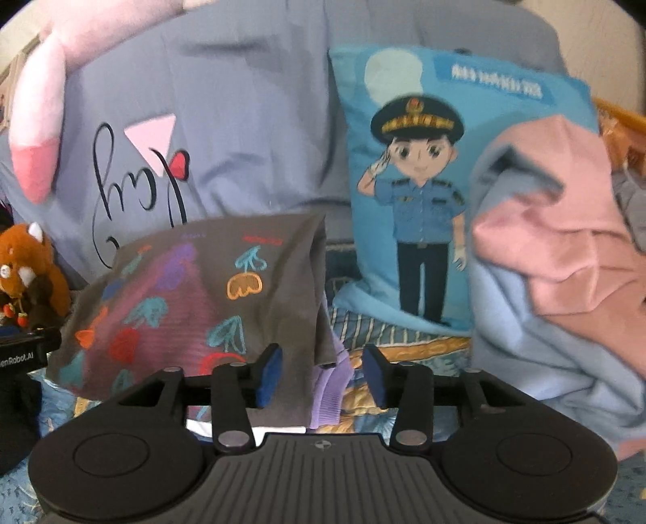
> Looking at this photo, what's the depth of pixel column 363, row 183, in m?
It's roughly 0.327 metres from the lens.
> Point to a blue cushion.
column 423, row 181
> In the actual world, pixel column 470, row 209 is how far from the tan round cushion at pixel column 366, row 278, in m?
This photo doesn't show any tan round cushion.
